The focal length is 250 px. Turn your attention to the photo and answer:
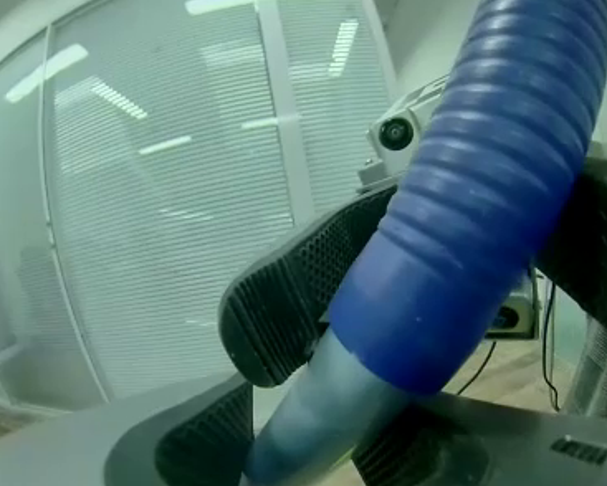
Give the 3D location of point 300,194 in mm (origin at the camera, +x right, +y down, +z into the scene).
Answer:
(-13, -199, 1004)

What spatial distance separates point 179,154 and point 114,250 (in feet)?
1.766

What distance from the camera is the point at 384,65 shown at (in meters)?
0.960

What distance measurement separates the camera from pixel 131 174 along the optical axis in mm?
950

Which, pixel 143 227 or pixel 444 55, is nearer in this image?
pixel 143 227

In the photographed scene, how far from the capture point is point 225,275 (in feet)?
3.375

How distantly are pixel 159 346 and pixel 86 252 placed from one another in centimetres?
58.6

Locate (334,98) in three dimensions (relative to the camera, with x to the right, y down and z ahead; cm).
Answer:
(13.6, -61.2, 96.9)

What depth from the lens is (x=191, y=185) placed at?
976 millimetres

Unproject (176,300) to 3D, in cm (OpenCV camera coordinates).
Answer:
(-57.3, 25.7, 103.0)

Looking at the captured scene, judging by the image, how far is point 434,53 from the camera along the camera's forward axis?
2.453 metres

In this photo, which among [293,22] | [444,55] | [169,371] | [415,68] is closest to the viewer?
[293,22]

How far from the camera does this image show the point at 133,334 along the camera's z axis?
3.400 feet

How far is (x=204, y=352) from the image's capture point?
107.0 centimetres

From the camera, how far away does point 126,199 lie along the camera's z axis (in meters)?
0.961

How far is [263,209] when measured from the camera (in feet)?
3.303

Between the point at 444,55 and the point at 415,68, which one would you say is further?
the point at 415,68

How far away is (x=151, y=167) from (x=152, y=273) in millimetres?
470

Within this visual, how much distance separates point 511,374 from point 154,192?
6.054ft

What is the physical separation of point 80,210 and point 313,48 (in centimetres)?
131.2

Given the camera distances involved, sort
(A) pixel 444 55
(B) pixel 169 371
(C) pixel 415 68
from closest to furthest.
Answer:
(B) pixel 169 371 → (A) pixel 444 55 → (C) pixel 415 68

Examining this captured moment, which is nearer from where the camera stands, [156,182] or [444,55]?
[156,182]

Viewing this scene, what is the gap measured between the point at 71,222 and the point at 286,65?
1.246m
